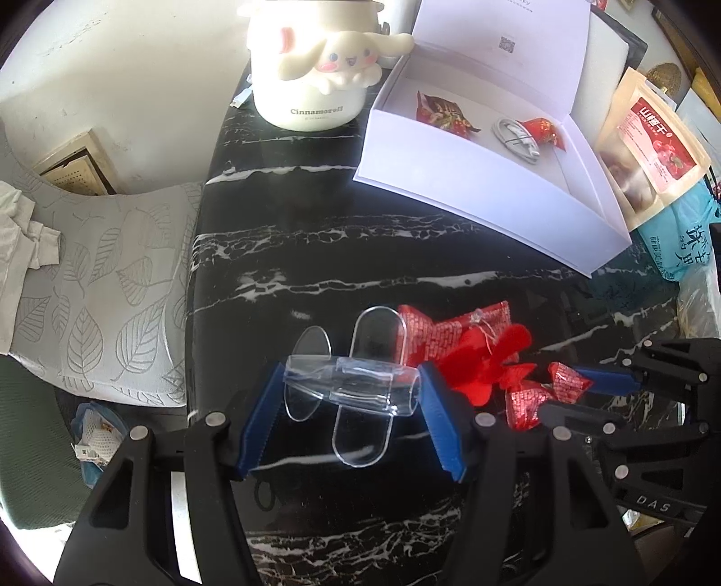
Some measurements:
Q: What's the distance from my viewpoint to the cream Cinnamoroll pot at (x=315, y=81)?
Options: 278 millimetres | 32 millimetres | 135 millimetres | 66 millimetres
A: 135 millimetres
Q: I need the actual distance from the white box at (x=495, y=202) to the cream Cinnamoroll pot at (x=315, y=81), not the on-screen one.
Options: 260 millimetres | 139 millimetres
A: 139 millimetres
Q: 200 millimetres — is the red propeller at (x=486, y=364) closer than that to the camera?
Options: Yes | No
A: Yes
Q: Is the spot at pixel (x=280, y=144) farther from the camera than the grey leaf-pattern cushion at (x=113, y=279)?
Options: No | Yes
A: No
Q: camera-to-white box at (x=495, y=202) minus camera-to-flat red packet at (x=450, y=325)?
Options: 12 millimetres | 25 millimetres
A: 25 millimetres
